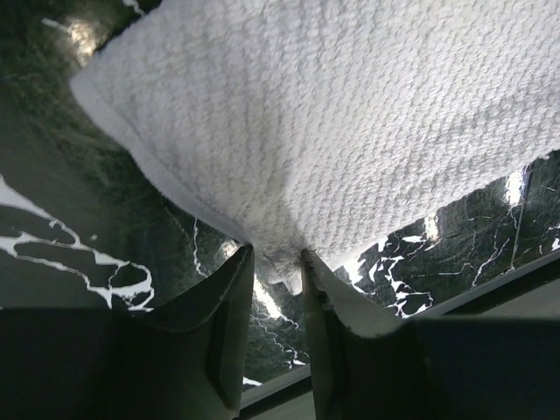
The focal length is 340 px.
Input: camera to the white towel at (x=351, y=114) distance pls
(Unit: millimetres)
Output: about 122 mm
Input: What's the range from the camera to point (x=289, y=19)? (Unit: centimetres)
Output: about 9.9 cm
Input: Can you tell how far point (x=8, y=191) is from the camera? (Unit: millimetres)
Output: about 113 mm
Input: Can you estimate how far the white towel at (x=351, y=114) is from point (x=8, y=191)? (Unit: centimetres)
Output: about 12.1 cm
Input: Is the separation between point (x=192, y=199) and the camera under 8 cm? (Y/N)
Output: N
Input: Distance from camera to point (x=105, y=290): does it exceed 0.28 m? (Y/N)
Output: N
